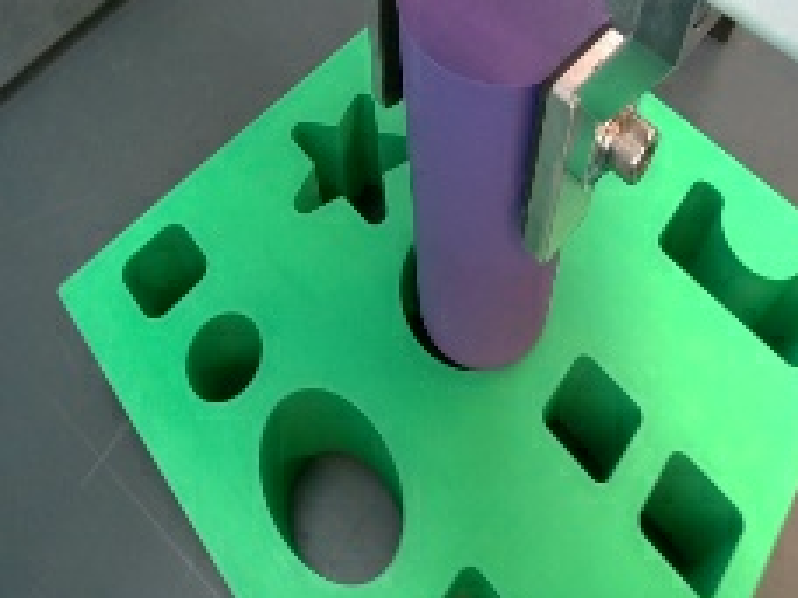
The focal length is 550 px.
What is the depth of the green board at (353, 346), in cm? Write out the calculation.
Real span: about 25.3 cm
Opposite edges: (110, 246), (783, 523)
Apparent span = sqrt((783 - 110)^2 + (523 - 246)^2) = 728 px
Distance = focal length * real span / apparent span = 550 * 25.3 / 728 = 19.1 cm
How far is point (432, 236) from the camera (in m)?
0.160
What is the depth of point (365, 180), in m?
0.284
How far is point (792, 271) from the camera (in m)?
0.218
